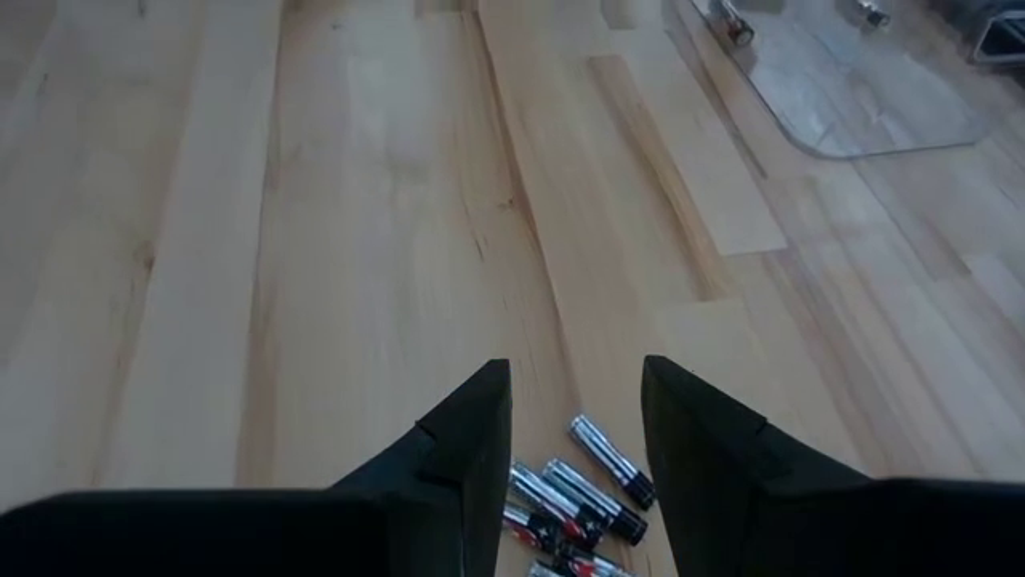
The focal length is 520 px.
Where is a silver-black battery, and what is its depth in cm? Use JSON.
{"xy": [628, 475], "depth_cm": 20.1}
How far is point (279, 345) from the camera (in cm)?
22.6
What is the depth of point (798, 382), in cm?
23.5
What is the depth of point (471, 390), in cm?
8.9
